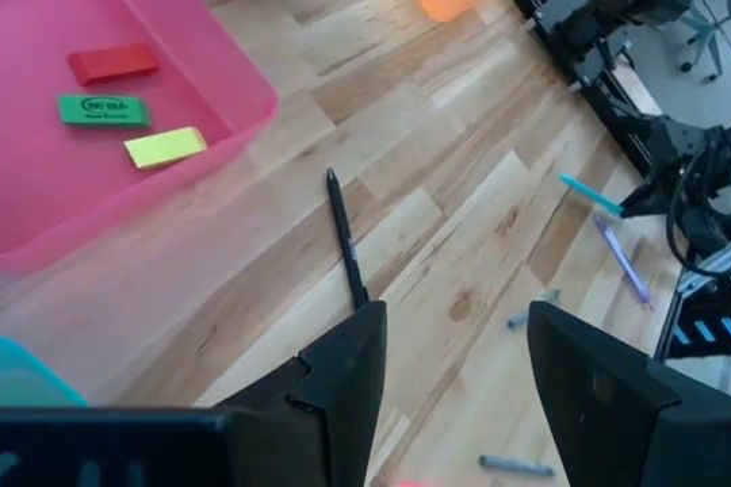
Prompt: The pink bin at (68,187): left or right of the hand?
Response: left

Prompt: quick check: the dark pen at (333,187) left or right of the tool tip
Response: left

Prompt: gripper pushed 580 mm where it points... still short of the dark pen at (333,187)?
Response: no

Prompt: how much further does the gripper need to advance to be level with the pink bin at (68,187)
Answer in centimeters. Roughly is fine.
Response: about 17 cm

